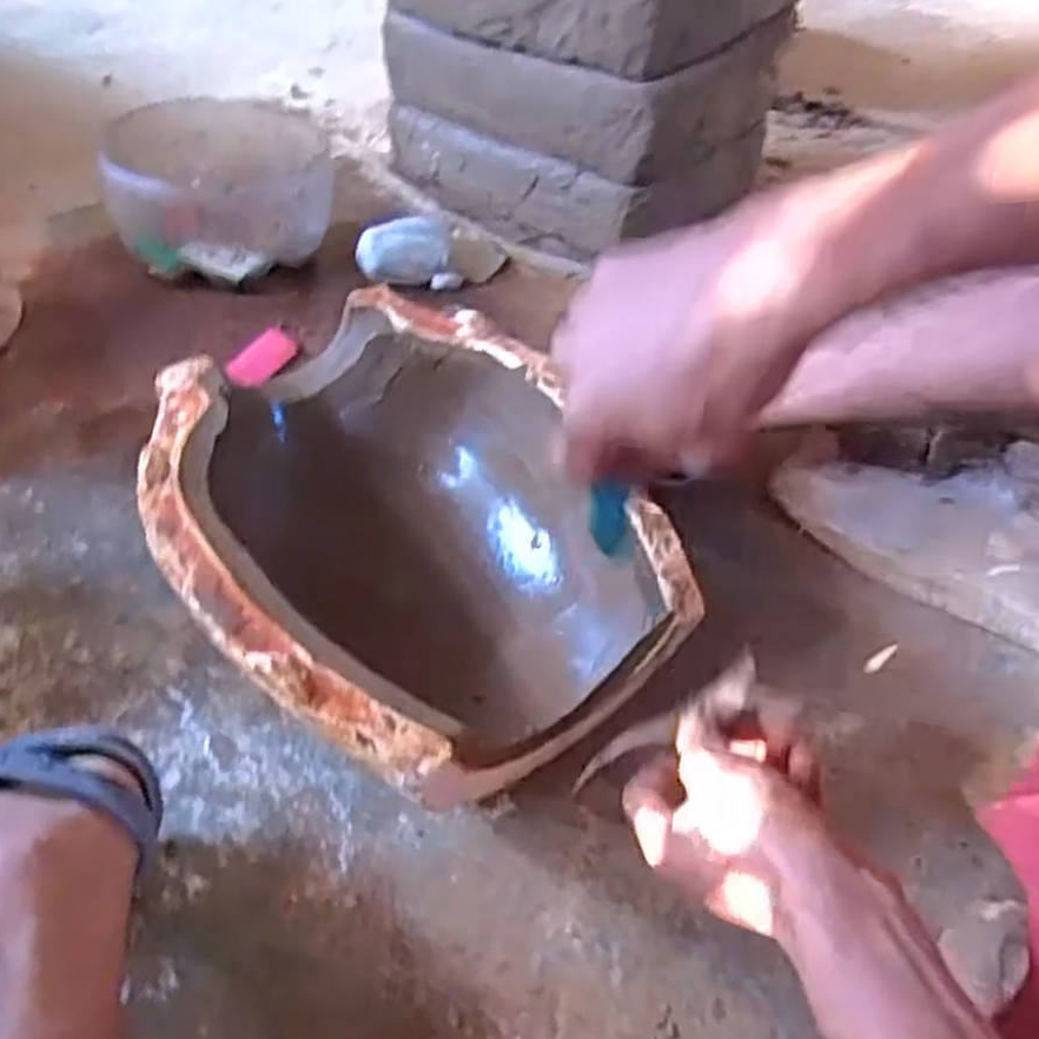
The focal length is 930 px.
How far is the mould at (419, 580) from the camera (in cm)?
60.4
